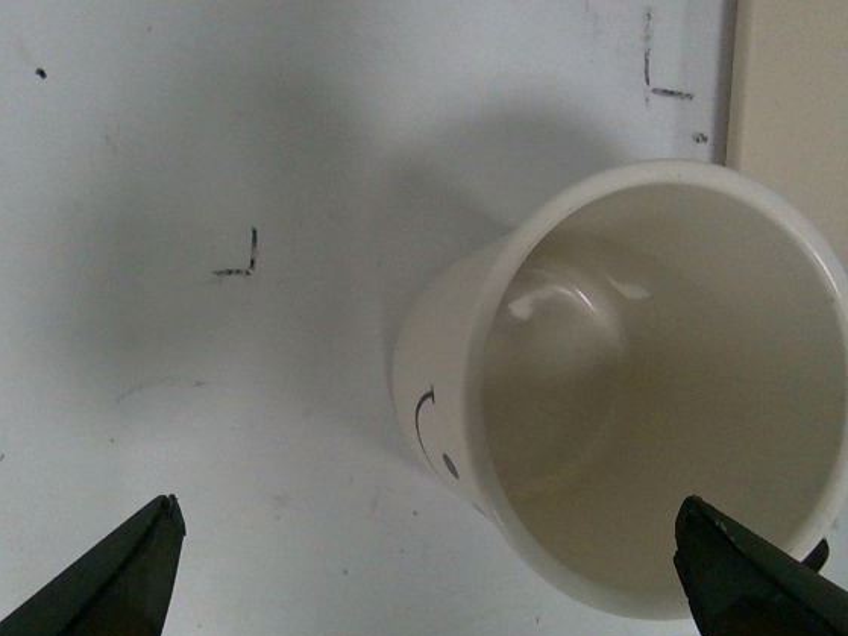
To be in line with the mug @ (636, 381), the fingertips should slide 8.2 centimetres right.
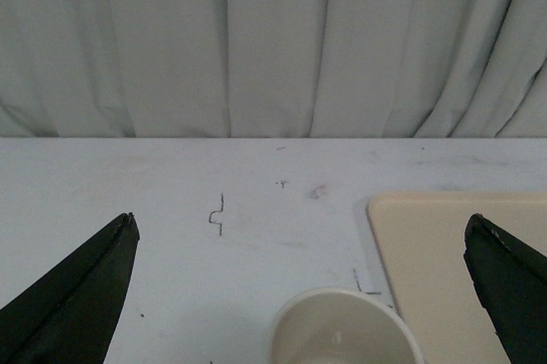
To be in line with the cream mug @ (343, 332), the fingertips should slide 5.7 centimetres right.
